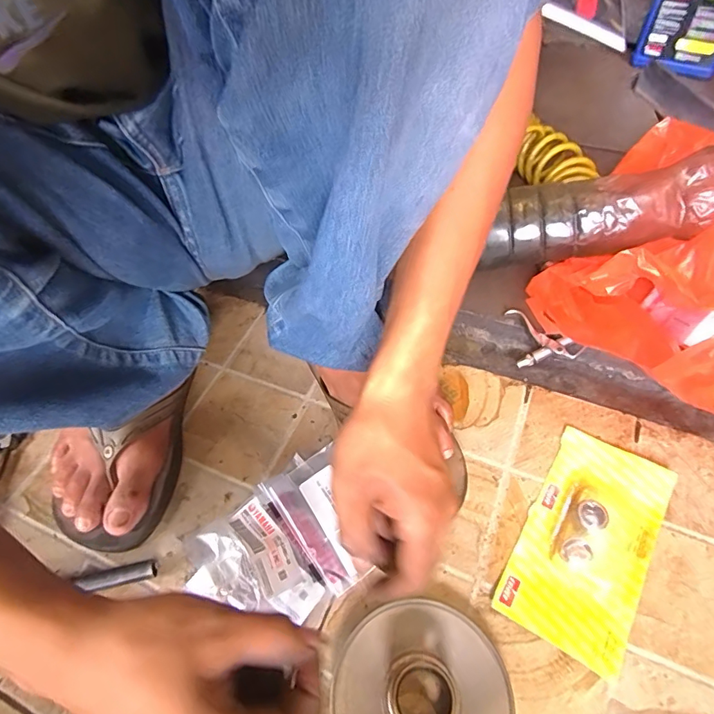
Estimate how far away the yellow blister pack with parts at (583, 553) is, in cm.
37.2
